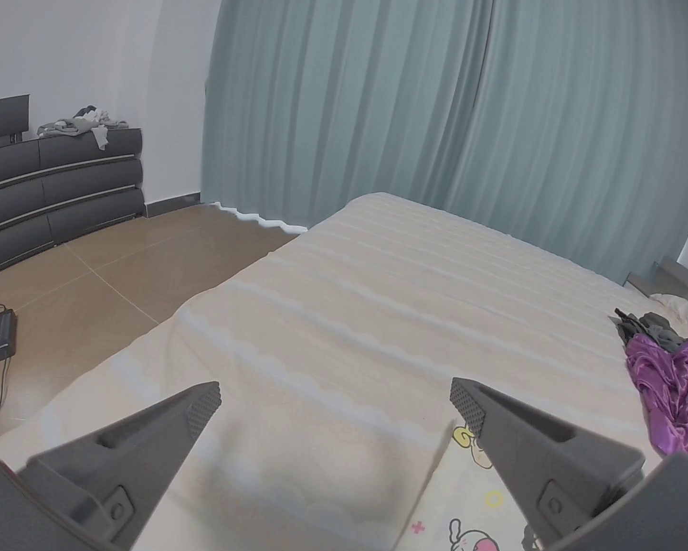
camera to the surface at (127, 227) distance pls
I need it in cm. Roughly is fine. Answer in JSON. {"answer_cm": 115}
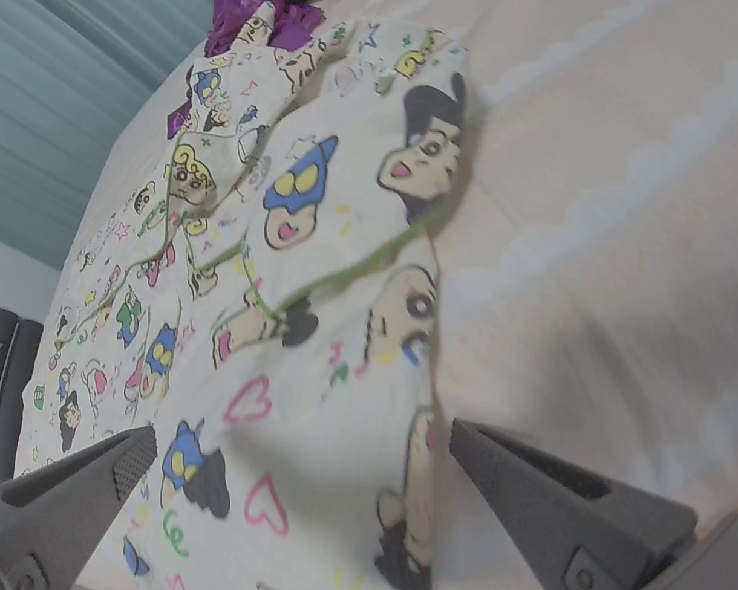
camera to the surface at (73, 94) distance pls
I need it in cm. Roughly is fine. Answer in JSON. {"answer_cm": 88}
